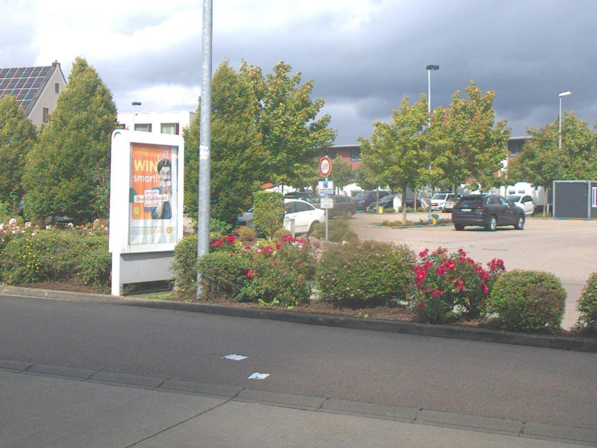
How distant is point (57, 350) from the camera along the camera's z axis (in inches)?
313

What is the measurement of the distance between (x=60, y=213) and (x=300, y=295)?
24.7m

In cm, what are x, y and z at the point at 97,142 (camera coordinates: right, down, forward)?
(-842, -325, 3168)

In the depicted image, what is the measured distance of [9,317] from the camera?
10233 mm

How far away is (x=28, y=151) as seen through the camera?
122ft

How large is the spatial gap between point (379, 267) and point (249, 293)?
2.31 metres

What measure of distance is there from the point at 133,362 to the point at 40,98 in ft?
242

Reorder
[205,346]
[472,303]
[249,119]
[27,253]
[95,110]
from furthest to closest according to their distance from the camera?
[95,110] → [249,119] → [27,253] → [472,303] → [205,346]

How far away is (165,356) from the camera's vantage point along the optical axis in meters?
7.80

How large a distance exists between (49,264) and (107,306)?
7.79ft

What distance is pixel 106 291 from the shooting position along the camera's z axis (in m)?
13.4

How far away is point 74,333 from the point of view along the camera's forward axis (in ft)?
29.6

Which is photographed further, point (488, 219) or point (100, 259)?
point (488, 219)

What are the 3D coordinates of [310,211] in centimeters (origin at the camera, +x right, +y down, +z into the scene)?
(45, -47, 3038)

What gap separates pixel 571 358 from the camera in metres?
7.95

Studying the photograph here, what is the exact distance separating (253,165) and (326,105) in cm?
596

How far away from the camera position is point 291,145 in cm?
3058

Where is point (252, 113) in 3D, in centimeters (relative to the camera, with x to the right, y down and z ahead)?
(-165, -377, 2731)

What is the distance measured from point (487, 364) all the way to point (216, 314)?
432cm

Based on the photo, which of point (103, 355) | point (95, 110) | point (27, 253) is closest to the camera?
point (103, 355)

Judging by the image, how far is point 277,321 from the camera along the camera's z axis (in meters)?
10.2

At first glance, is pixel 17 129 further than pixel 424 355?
Yes

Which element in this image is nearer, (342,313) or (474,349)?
(474,349)
